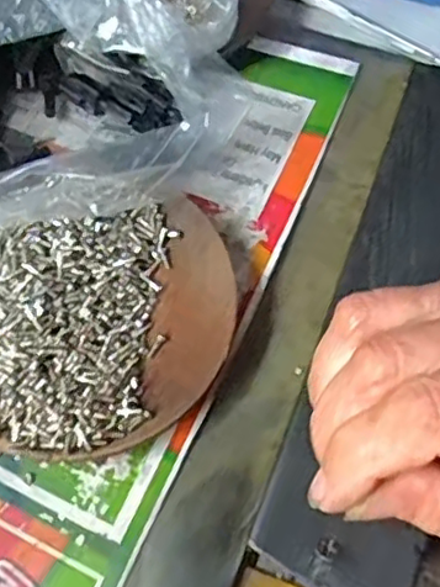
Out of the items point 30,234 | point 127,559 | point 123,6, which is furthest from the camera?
point 123,6

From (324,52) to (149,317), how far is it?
0.168 metres

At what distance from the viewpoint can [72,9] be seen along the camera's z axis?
0.979ft

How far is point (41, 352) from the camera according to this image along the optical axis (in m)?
0.252

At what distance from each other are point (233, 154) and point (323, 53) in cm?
7.8

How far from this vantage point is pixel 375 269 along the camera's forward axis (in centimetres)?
28.8

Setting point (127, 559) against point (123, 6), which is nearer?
point (127, 559)

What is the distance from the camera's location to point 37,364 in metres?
0.250

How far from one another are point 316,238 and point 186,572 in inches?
5.33

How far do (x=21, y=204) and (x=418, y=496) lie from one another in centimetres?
17.2

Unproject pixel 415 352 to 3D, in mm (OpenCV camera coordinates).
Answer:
(54, 15, 213)

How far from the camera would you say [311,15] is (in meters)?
0.367

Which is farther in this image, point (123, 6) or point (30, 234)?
point (123, 6)

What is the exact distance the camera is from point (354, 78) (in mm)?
342

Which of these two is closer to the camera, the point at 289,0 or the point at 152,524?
the point at 152,524

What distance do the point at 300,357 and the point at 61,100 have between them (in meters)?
0.161

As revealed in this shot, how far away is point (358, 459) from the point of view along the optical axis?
208mm

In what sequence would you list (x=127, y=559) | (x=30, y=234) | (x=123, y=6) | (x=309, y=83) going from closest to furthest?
(x=127, y=559)
(x=30, y=234)
(x=123, y=6)
(x=309, y=83)

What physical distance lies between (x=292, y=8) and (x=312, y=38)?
24mm

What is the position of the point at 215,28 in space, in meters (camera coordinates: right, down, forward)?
(-0.002, -0.118, 0.312)

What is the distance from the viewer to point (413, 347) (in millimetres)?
214

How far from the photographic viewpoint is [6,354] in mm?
249

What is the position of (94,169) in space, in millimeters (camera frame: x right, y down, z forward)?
(-52, -51, 292)
